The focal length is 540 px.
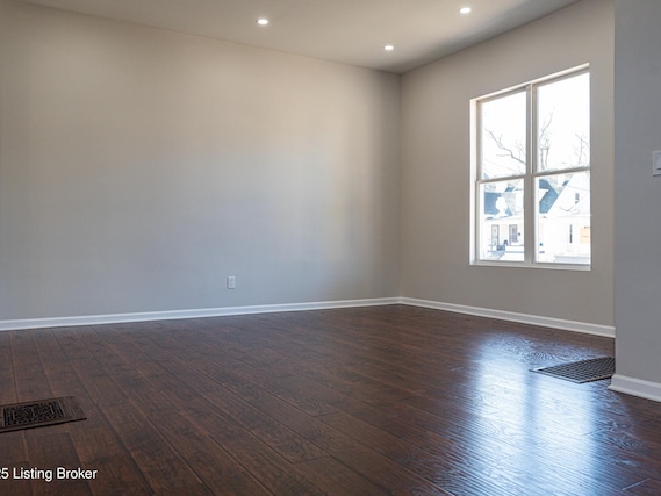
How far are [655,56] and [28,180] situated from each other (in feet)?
15.4

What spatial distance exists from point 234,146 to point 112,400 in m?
3.50

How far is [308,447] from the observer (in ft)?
6.51

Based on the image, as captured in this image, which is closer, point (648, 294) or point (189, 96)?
point (648, 294)

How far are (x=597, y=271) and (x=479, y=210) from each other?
1.52 m

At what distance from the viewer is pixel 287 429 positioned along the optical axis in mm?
2180

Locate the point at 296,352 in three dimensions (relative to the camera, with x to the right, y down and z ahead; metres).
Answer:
(-0.23, 0.72, 3.71)

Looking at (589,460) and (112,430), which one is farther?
(112,430)

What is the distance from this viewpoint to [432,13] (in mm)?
4780

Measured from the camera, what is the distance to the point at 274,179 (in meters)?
5.86

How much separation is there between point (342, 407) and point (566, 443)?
3.14 feet

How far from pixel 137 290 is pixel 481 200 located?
11.8 feet

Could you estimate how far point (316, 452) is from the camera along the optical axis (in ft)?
6.36

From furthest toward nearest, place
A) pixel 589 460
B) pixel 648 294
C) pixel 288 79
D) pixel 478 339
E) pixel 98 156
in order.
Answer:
1. pixel 288 79
2. pixel 98 156
3. pixel 478 339
4. pixel 648 294
5. pixel 589 460

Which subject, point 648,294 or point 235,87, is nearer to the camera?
point 648,294

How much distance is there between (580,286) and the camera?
4583mm

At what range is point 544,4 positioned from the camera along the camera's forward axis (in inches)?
181

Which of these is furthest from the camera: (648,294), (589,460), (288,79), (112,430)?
(288,79)

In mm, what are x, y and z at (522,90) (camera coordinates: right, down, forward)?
(1881, -1549, 5228)

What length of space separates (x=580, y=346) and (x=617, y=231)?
1476 millimetres

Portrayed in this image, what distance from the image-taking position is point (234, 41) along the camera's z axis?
18.2 feet

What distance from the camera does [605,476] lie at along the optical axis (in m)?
1.72

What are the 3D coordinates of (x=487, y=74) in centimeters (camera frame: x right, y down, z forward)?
(161, -178, 549)
